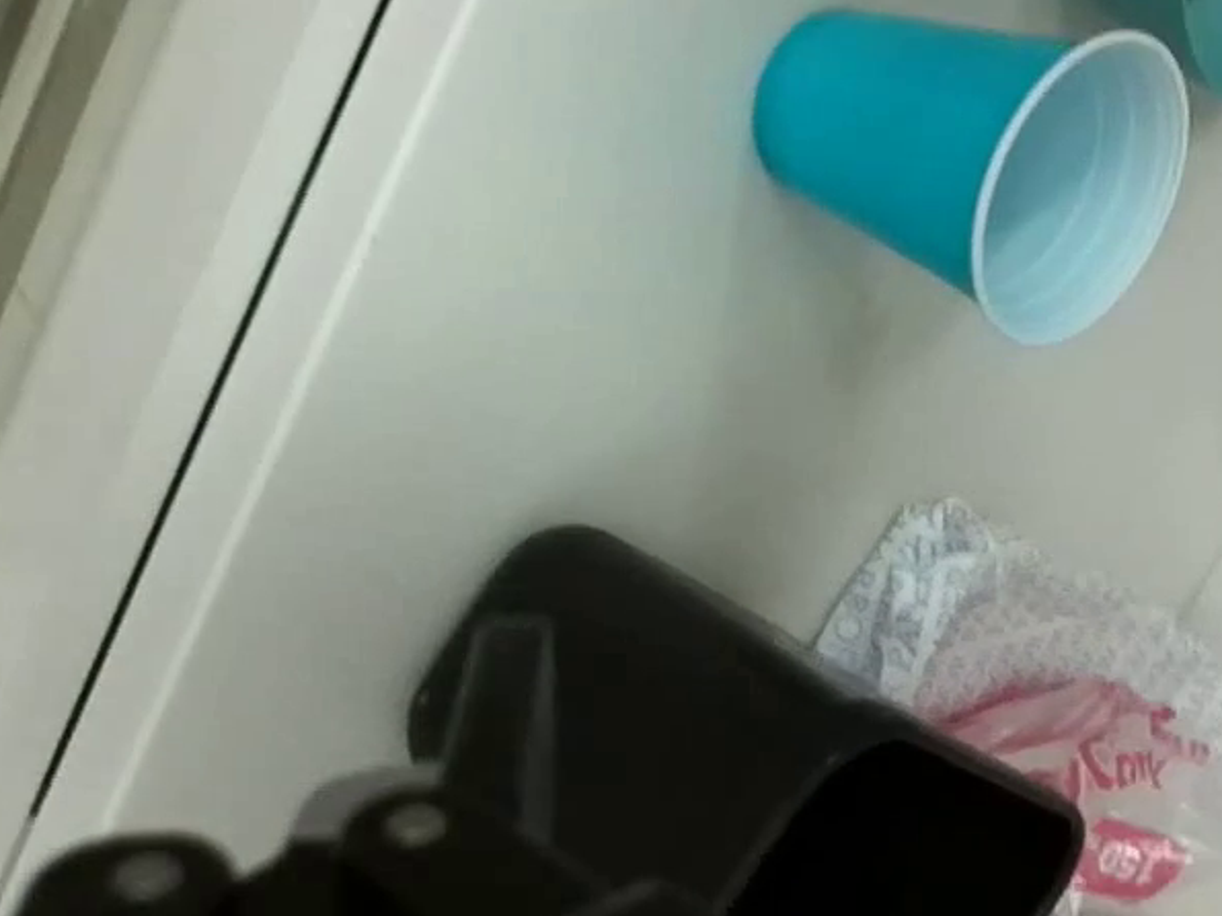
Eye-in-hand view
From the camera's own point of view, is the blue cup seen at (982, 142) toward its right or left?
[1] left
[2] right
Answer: 2
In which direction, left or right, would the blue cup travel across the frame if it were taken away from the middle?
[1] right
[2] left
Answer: 1
